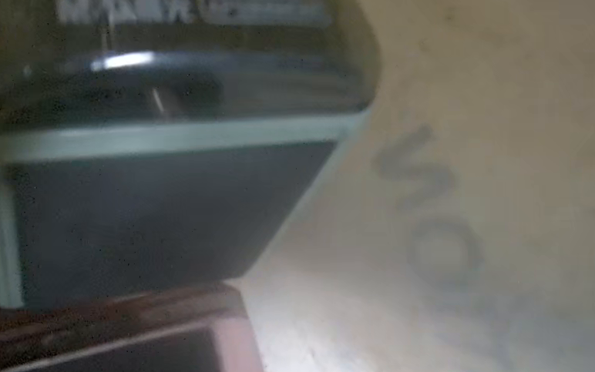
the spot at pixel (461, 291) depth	10.9 centimetres
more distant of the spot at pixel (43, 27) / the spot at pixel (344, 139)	the spot at pixel (344, 139)
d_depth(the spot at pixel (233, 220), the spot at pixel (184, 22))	2.5 centimetres
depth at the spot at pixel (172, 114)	6.5 centimetres
